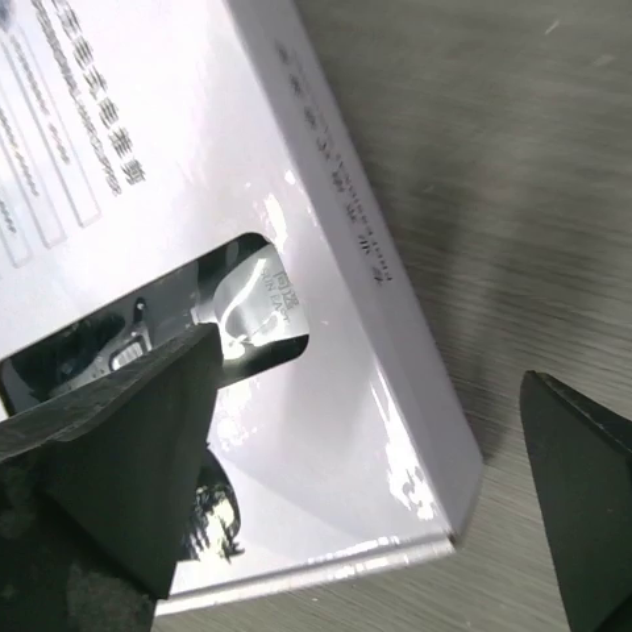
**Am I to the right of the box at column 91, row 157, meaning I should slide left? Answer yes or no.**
Yes

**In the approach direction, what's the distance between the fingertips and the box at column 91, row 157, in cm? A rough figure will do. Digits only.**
9

